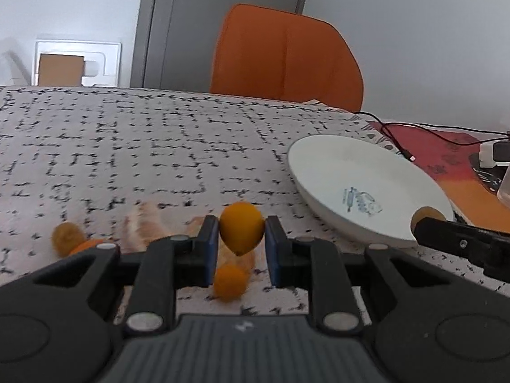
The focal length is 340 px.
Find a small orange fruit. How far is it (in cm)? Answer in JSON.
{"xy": [240, 222], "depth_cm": 13.6}
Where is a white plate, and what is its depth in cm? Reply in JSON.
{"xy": [367, 192], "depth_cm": 38.9}
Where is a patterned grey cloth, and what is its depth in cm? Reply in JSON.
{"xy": [30, 159], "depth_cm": 30.0}
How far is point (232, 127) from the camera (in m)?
0.473
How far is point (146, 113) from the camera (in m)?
0.461
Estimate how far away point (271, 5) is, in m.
1.727
